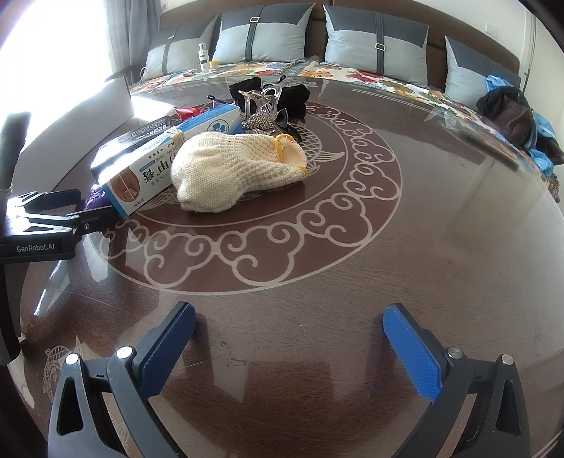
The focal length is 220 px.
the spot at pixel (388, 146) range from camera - 0.221 m.
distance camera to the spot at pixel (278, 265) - 0.131 m.
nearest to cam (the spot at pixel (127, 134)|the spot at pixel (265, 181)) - The spot at pixel (265, 181).
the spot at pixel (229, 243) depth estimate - 0.142 m.
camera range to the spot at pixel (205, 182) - 0.137 m.
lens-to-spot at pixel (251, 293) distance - 0.120 m.
